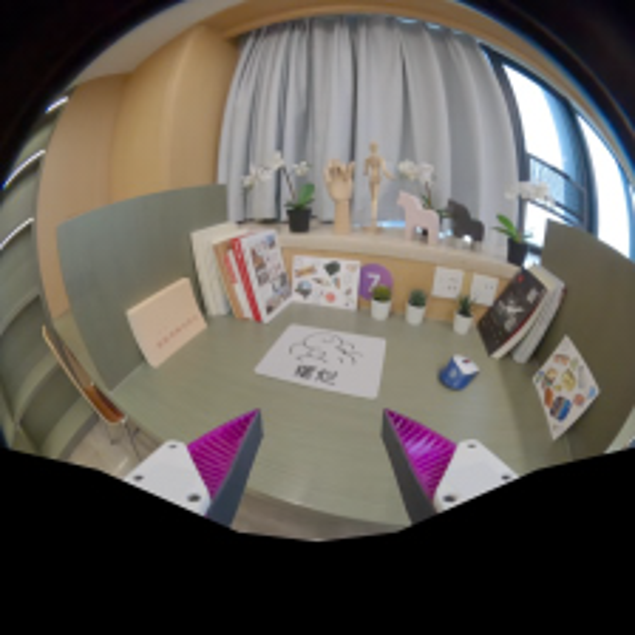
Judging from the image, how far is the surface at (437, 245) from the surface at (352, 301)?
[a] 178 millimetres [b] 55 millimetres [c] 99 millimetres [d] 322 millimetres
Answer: [d]
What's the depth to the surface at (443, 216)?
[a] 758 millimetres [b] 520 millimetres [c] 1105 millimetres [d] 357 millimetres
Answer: [a]
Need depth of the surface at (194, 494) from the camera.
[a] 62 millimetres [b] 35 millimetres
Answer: [a]
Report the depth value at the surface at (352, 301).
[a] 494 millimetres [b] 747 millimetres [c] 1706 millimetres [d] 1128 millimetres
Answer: [b]
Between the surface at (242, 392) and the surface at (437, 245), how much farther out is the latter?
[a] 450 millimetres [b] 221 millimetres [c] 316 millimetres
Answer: [b]
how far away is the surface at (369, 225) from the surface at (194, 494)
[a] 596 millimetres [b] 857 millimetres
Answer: [b]
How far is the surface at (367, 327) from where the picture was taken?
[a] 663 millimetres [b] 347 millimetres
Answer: [a]
